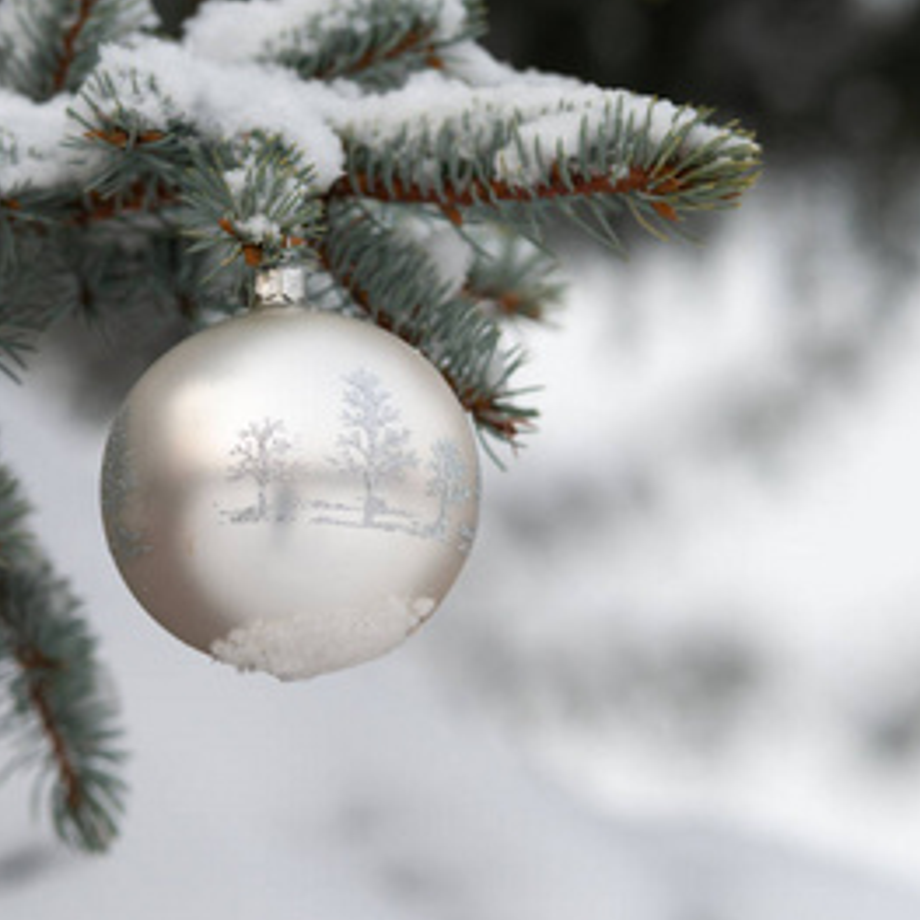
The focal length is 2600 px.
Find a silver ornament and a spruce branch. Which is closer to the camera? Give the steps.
Silver ornament: pixel (292, 487), depth ≈ 53.0 cm
Spruce branch: pixel (425, 316), depth ≈ 59.3 cm
Depths: 53.0 < 59.3
Answer: silver ornament
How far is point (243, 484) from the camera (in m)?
0.530
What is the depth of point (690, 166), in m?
0.532
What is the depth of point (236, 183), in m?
0.536
